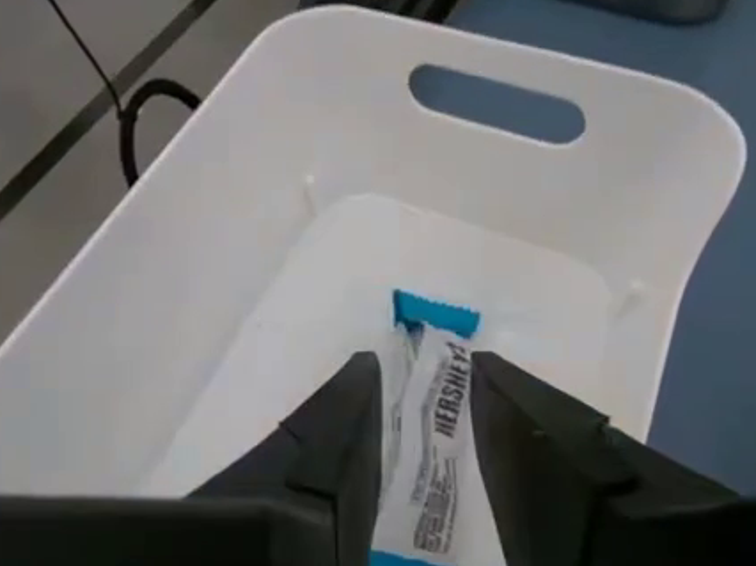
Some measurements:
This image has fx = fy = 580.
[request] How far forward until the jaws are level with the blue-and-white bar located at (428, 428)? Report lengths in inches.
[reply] about 1.7 inches
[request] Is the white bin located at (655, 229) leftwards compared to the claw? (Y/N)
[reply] N
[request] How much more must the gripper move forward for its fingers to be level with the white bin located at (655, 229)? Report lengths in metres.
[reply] about 0.067 metres
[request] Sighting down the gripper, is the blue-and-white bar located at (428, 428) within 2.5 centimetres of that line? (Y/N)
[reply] N
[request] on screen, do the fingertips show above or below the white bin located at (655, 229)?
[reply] below
